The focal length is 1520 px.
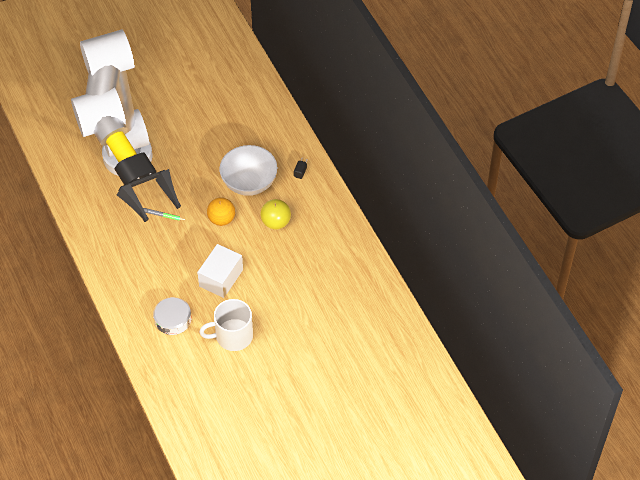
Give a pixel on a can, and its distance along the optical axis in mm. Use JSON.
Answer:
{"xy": [172, 316], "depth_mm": 3440}

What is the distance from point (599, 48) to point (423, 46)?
593 mm

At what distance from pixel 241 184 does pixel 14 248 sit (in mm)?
1240

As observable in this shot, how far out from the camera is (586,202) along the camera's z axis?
13.736ft

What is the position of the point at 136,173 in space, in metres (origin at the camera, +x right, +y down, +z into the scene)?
(-0.410, -0.149, 3.385)

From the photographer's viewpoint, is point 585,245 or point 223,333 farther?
point 585,245

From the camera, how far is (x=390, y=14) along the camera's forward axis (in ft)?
17.04

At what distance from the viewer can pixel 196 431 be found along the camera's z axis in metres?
3.32

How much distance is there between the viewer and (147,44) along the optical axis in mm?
3942

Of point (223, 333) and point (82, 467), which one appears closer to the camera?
point (223, 333)

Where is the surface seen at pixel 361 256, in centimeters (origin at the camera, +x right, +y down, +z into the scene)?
(9.8, 3.9, 357.2)

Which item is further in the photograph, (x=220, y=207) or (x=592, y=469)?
(x=220, y=207)

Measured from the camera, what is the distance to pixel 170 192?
3422 mm

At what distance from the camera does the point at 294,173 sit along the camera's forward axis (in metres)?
3.69

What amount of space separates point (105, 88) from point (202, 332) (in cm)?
59.3

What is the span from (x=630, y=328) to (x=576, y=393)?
1325mm

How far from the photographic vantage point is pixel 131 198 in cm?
336.1

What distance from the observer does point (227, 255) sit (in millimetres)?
3498

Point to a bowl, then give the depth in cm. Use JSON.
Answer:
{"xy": [248, 170], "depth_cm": 370.8}
